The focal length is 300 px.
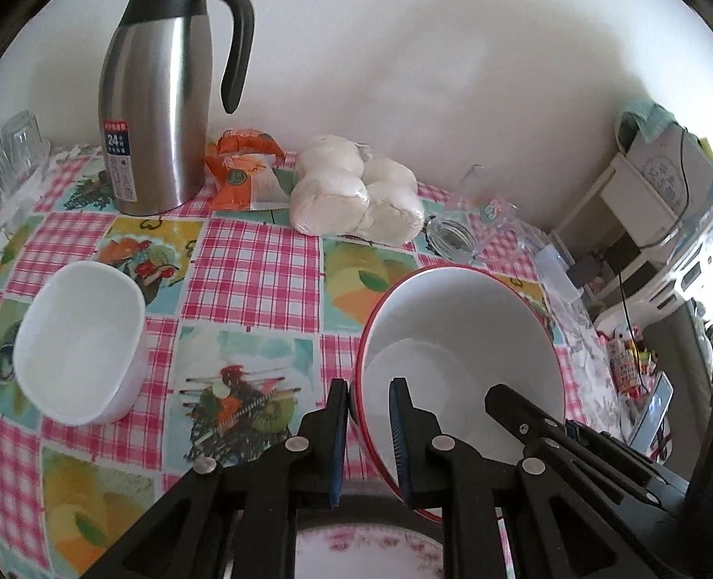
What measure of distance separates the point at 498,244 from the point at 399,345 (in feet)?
1.258

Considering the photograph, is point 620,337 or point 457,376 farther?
point 620,337

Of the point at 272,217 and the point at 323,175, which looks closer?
the point at 323,175

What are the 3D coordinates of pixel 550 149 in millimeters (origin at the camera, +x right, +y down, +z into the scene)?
(385, -292, 458)

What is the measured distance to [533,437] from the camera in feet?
0.357

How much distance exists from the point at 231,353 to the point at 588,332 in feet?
1.870

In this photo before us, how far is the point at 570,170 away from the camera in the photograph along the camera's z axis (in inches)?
19.41

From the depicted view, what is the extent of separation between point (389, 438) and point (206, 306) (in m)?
0.187

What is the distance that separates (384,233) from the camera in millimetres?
331

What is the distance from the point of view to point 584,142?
0.432m

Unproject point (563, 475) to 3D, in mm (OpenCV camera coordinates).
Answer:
(67, 58, 64)

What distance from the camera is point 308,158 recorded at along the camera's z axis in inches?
11.97

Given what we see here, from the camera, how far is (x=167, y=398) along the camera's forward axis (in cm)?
18.1

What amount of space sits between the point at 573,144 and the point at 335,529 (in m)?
0.709

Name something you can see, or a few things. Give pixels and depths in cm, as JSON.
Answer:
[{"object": "tablecloth", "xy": [255, 269], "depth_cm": 27.2}, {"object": "flowered plate", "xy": [367, 560], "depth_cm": 13.0}]

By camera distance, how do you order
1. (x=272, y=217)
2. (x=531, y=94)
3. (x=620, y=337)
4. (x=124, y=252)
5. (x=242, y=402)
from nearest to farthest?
(x=242, y=402) → (x=124, y=252) → (x=272, y=217) → (x=531, y=94) → (x=620, y=337)

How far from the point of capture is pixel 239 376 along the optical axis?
8.31 inches

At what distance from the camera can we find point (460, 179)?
525mm
